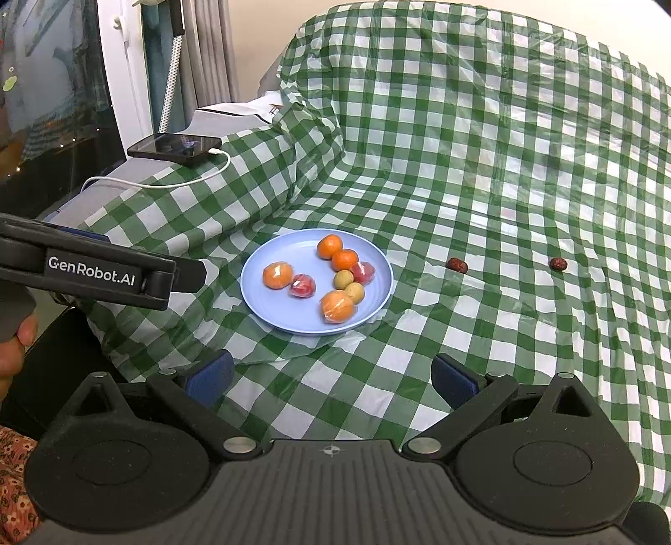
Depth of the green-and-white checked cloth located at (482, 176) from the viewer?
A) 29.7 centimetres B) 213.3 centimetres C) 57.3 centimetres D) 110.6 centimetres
C
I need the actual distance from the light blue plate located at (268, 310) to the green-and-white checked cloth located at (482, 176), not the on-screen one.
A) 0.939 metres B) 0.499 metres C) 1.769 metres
B
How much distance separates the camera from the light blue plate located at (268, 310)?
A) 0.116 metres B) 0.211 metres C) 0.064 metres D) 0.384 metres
D
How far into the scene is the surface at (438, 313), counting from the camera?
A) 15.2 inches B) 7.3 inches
A
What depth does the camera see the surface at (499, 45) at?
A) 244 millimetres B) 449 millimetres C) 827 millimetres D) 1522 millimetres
B
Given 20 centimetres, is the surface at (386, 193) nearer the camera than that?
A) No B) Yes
A
